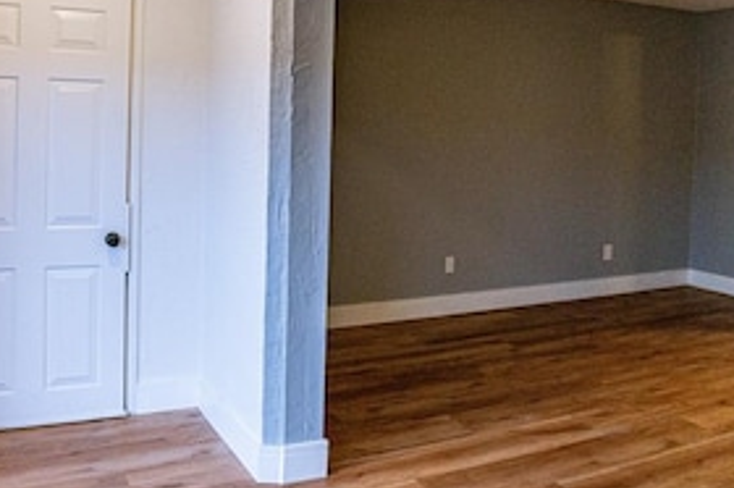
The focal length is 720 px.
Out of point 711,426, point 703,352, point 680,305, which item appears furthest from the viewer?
point 680,305

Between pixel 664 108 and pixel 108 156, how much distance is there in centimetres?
498

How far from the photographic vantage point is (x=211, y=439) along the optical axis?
3244mm

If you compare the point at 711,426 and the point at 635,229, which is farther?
the point at 635,229

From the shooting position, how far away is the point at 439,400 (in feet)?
12.6

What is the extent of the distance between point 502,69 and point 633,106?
1433 mm

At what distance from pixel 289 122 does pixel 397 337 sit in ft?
8.28

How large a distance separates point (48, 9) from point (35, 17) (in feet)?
0.22

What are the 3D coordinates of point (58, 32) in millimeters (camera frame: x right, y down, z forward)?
(-1376, -941, 2999)

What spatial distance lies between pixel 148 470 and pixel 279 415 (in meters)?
0.58

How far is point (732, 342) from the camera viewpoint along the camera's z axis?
5.04 meters

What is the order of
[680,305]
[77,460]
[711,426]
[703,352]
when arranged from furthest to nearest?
[680,305] > [703,352] > [711,426] > [77,460]

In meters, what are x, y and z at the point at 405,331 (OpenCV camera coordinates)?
(0.24, 0.56, 5.03)

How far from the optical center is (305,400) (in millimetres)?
2918

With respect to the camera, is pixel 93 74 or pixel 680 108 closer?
pixel 93 74

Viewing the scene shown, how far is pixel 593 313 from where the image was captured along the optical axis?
5.70 m

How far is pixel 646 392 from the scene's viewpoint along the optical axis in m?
4.09

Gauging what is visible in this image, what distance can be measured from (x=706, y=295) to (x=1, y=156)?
567cm

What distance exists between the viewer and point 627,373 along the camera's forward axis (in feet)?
14.3

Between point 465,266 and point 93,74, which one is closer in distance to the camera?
point 93,74

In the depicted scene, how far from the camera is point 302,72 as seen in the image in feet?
8.71

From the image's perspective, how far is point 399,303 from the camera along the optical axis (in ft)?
17.3

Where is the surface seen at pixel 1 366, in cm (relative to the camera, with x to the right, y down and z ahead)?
(-163, 52, 317)
